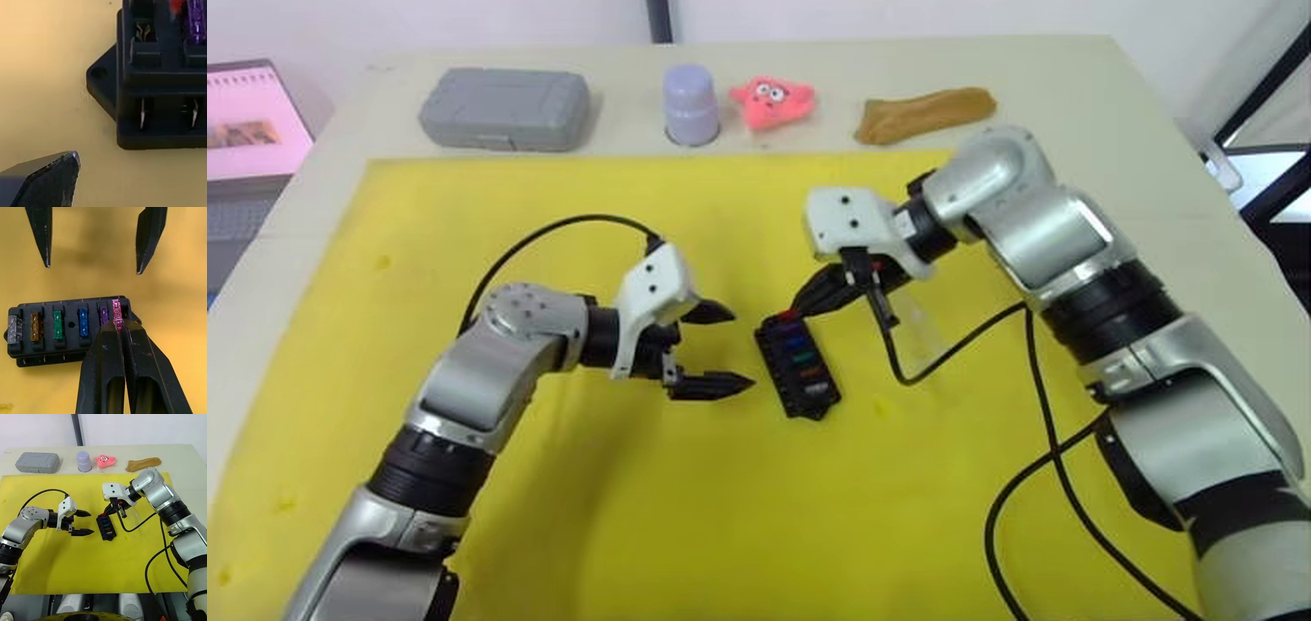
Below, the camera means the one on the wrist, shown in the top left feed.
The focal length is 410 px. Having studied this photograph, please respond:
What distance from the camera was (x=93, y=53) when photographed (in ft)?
0.566

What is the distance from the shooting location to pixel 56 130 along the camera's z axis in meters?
0.150

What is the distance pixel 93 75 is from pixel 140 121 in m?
0.030

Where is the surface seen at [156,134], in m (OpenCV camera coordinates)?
(0.018, 0.010, 0.138)

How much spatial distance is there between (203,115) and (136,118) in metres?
0.023

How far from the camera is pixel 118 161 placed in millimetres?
141

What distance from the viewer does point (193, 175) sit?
0.444ft

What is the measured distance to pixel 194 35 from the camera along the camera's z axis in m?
0.125

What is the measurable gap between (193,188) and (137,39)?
0.052 metres

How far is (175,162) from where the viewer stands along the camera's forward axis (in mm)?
139

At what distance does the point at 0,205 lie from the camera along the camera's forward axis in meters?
0.072

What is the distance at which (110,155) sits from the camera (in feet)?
0.469

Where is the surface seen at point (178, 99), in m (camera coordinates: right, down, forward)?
(0.024, -0.002, 0.132)

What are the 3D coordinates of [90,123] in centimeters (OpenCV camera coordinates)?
(-0.4, 0.7, 15.2)

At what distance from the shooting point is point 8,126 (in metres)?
0.153

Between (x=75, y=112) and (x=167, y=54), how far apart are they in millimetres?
44

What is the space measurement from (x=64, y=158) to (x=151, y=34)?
57mm
